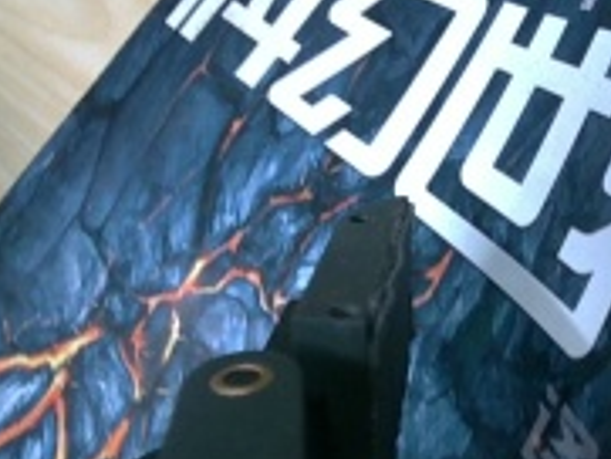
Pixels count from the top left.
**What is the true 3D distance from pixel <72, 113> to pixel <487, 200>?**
0.128 metres.

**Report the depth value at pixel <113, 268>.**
0.176 metres.

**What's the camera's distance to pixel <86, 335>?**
0.174 metres.

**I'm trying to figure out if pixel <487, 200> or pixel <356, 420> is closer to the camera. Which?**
Pixel <356, 420>.

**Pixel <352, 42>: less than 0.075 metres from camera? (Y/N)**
N.

